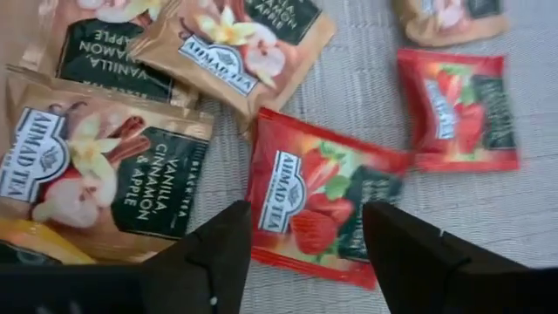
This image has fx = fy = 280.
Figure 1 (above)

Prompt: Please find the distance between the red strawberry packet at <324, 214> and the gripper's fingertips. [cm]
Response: 2.0

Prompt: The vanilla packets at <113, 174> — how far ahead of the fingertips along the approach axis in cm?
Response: 0.6

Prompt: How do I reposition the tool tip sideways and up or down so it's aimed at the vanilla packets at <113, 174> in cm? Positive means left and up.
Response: 7.7, 1.0

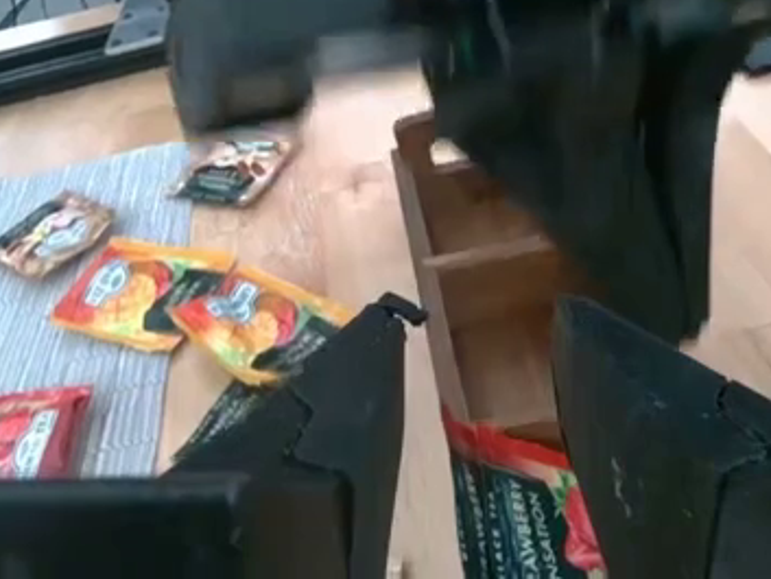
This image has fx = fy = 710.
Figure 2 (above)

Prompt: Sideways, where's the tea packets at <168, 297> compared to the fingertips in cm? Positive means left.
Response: 12.8

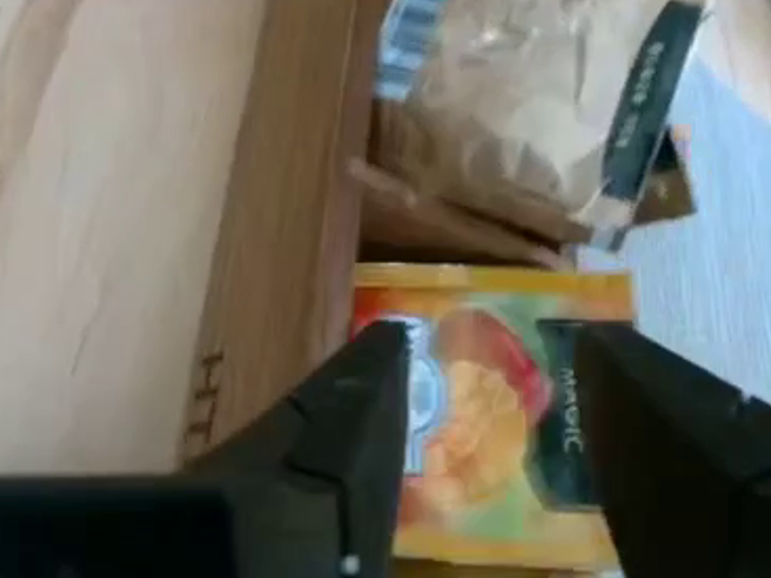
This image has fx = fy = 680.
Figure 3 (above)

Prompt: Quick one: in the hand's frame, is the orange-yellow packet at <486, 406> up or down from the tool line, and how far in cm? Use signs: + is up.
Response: -2.3

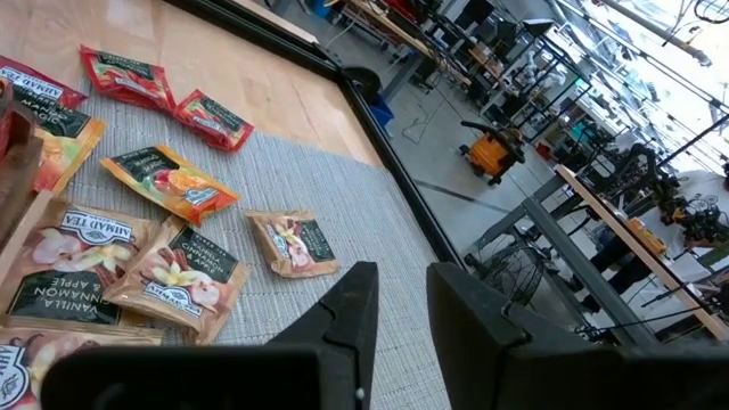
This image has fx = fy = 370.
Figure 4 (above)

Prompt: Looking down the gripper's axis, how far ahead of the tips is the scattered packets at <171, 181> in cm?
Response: 15.7

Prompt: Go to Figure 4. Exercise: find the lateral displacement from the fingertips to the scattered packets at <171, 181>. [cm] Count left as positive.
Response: 15.1

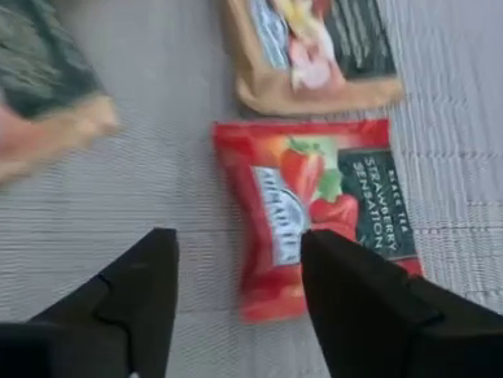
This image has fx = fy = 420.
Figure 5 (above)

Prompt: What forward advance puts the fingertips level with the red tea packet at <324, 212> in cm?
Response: 3.0

